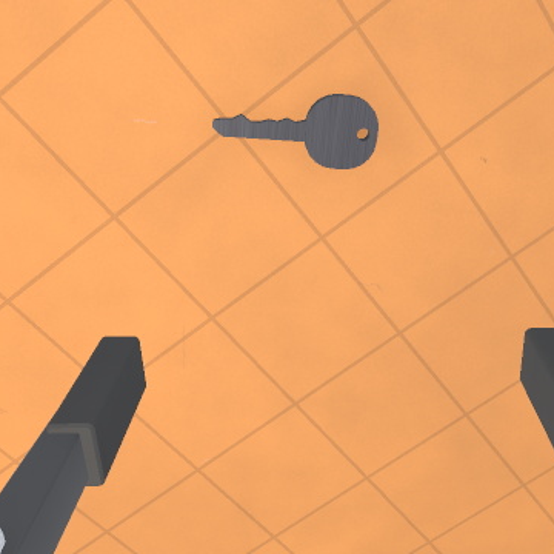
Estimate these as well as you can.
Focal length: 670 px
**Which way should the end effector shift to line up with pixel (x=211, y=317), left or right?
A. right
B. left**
B.

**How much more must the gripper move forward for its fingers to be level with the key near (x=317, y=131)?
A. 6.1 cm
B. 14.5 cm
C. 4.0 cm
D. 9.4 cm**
D.

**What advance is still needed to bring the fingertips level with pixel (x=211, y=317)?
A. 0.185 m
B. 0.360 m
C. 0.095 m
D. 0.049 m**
C.

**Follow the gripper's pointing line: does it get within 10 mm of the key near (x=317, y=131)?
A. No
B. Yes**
A.

